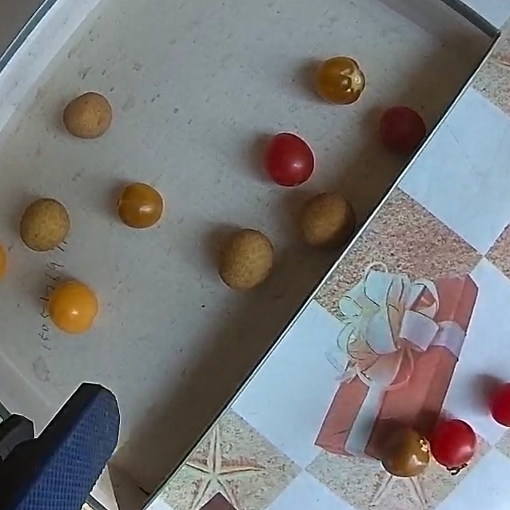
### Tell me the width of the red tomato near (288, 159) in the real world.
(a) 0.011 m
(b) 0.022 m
b

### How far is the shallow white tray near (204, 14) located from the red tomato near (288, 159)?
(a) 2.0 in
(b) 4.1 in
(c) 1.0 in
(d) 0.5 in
b

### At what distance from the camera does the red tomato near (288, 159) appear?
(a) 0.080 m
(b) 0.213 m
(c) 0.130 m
b

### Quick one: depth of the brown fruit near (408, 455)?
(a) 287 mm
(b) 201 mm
b

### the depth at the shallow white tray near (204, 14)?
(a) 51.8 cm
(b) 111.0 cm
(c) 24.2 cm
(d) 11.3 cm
c

